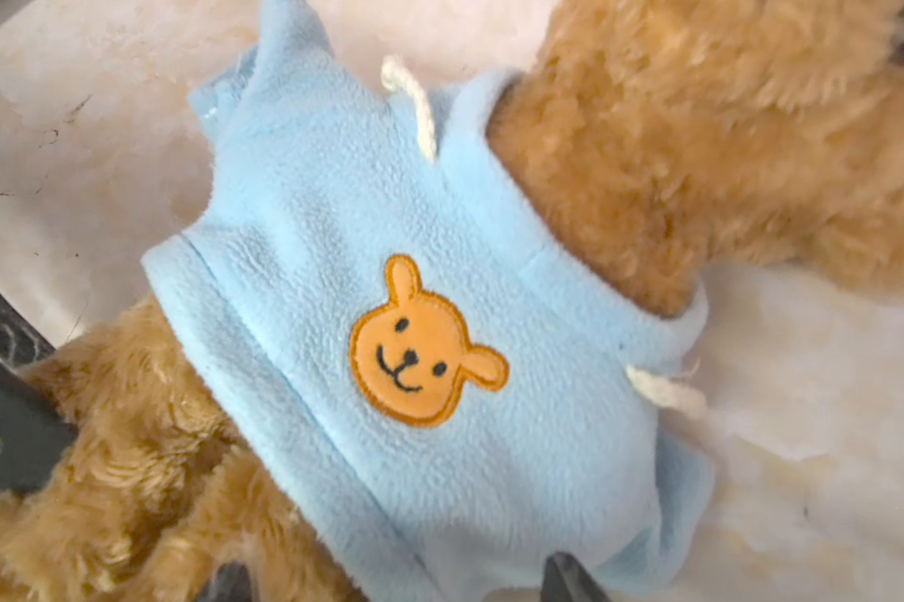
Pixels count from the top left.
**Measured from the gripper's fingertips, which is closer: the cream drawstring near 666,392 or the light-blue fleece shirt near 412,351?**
light-blue fleece shirt

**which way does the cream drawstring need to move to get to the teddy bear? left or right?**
left

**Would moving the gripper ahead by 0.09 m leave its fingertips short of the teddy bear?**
No

